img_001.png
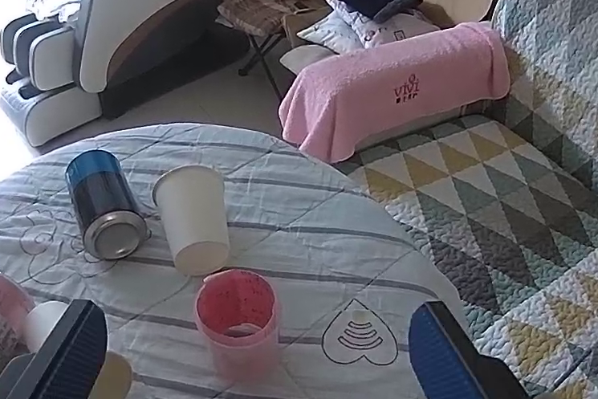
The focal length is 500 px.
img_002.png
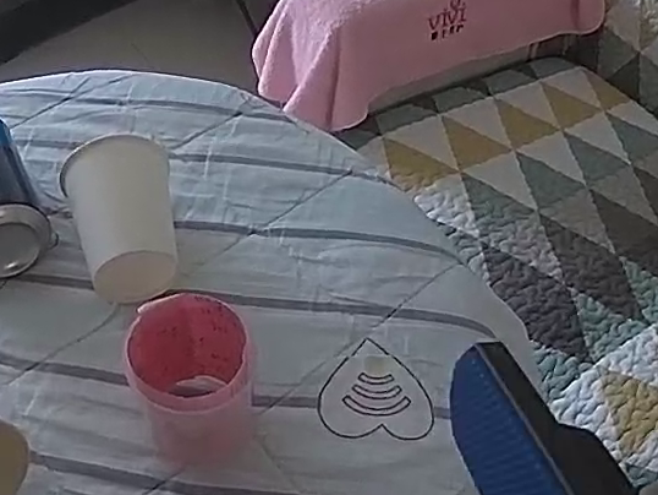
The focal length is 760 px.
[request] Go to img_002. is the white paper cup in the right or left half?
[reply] Left
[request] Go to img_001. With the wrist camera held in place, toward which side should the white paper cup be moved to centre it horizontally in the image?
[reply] Right
